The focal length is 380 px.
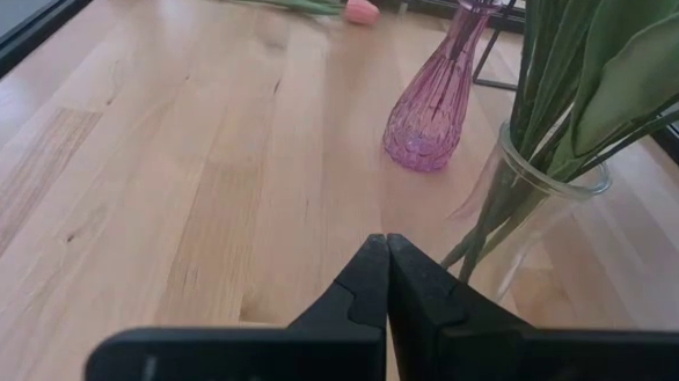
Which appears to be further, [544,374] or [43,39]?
[43,39]

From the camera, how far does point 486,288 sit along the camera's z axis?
206 mm

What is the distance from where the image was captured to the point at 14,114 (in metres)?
0.302

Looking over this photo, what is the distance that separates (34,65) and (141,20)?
0.129 meters

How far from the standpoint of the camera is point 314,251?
0.263 m

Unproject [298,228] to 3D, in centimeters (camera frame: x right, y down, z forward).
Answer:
(-2.9, 2.8, 27.5)

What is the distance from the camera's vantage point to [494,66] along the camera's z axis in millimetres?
521

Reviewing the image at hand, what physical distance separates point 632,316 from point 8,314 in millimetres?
401

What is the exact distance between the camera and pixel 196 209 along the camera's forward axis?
0.271 m

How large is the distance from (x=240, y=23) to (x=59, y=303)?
0.373 metres

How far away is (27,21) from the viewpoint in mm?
388

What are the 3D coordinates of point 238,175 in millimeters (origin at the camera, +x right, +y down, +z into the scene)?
(-79, -12, 299)

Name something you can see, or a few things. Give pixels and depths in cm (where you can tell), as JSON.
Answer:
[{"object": "pink tulip", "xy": [362, 9], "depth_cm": 51.7}, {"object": "clear vase", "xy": [523, 218]}]

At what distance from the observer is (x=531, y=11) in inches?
4.97

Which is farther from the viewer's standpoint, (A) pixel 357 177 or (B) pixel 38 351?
(A) pixel 357 177

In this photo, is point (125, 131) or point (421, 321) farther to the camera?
point (125, 131)

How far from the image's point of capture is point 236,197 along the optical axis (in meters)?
0.284

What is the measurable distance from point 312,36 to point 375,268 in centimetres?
45.2
